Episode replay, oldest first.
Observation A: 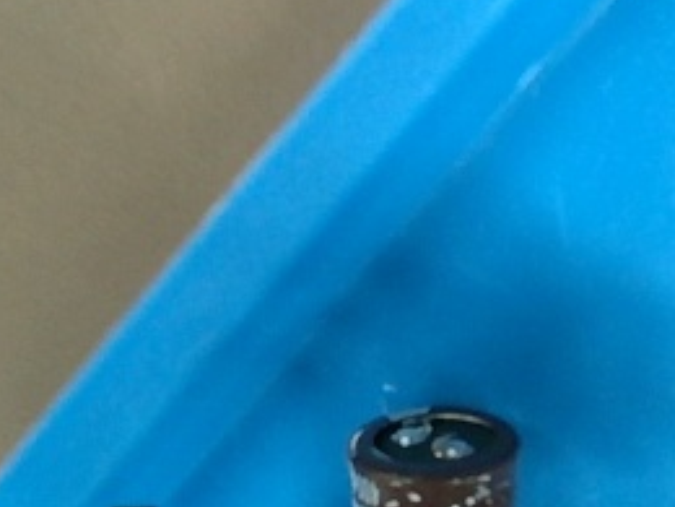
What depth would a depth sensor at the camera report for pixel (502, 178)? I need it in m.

The distance between the lens and pixel (502, 178) is 0.175 meters.

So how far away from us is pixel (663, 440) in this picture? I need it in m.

The distance from the camera to pixel (663, 440) is 0.180 meters.

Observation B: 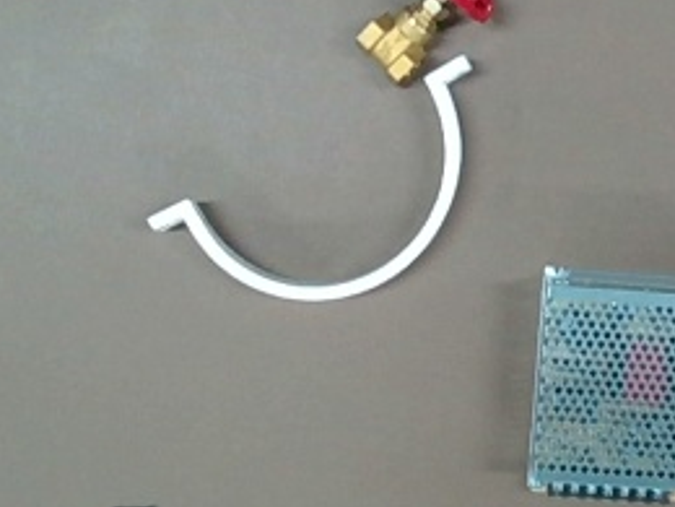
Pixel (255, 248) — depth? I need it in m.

From the viewpoint of this photo, pixel (255, 248) is 0.598 meters away.

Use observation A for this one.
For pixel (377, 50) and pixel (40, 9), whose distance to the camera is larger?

Between pixel (377, 50) and pixel (40, 9), the object deeper in the scene is pixel (40, 9).

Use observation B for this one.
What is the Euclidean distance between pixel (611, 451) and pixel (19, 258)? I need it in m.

The estimated distance from pixel (19, 258) to pixel (611, 451) is 0.354 meters.

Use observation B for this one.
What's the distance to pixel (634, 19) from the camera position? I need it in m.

The distance from the camera to pixel (634, 19) is 0.551 meters.

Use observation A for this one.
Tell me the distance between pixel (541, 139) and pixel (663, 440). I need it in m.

The distance of pixel (541, 139) from pixel (663, 440) is about 0.060 meters.

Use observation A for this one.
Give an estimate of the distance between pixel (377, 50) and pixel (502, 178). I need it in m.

From pixel (377, 50) to pixel (502, 178) it is 0.041 meters.

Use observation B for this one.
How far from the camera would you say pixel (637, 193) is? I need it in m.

The camera sees pixel (637, 193) at a depth of 0.560 meters.

